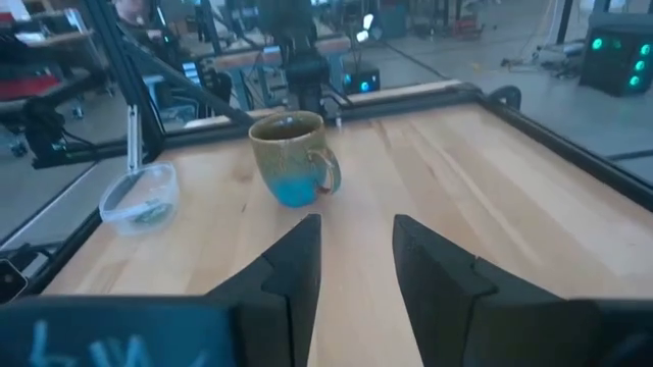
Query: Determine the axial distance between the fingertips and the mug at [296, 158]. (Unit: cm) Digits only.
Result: 30.0
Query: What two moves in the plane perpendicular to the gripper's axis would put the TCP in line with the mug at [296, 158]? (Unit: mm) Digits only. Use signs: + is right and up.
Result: (-48, -59)
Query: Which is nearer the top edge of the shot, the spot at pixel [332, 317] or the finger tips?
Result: the finger tips
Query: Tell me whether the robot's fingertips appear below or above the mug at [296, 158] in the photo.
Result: below
